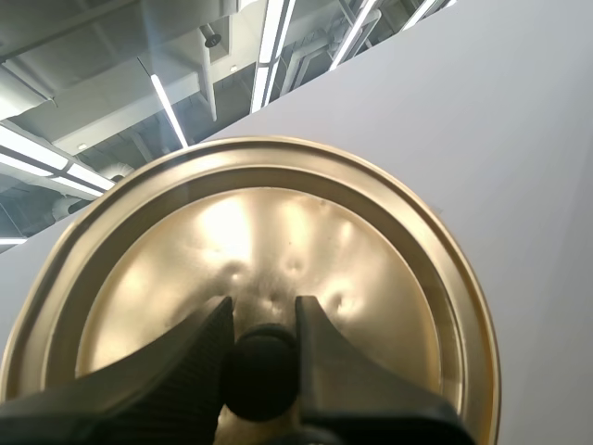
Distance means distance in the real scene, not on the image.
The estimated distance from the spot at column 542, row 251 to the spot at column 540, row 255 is 3 millimetres.
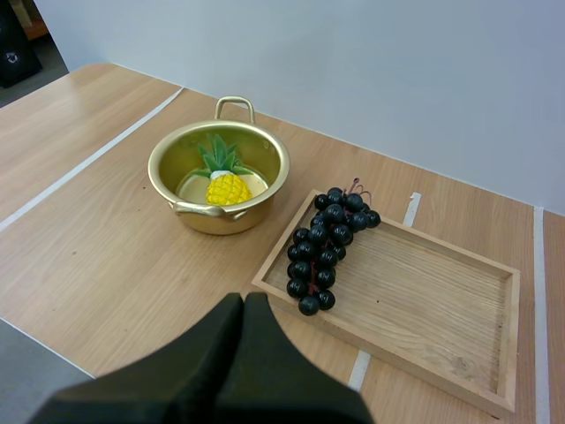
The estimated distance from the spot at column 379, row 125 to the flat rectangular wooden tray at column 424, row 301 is 272 millimetres.
